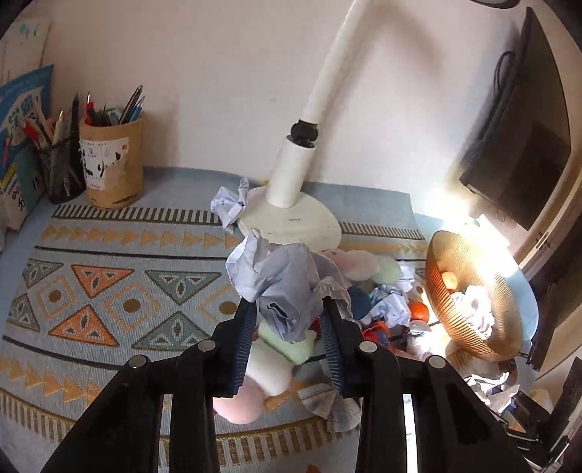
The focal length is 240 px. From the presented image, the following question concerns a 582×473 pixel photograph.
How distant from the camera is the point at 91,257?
7.77 inches

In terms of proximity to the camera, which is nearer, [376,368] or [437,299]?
[376,368]

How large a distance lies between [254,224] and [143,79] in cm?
27.3

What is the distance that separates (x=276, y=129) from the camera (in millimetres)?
344

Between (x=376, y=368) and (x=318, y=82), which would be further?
(x=318, y=82)

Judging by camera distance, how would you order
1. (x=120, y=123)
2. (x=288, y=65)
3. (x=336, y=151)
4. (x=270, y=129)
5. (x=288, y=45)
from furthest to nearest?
(x=336, y=151) → (x=270, y=129) → (x=288, y=65) → (x=288, y=45) → (x=120, y=123)

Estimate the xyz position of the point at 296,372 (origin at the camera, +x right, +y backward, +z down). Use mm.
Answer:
(6, -195, 129)

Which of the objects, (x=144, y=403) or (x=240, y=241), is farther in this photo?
(x=240, y=241)

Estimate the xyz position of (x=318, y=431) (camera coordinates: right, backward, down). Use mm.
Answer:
(26, -154, 174)

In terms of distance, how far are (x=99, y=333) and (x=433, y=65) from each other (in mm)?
626

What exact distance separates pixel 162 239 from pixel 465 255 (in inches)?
21.42

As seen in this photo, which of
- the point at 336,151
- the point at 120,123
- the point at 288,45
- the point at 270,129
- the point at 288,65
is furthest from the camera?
the point at 336,151

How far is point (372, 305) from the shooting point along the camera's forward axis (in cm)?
25.5

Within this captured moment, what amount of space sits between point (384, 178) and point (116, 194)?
49.2 centimetres

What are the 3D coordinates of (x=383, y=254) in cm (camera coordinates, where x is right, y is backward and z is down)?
(16.1, -38.3, 3.0)

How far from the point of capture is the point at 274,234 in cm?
30.3

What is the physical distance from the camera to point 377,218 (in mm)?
457

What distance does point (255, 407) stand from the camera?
12.8 cm

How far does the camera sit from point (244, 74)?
269 millimetres

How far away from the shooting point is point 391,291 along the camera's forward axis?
249mm

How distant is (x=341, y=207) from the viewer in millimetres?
435

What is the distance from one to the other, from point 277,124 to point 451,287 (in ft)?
1.321

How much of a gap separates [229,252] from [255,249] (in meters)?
0.179
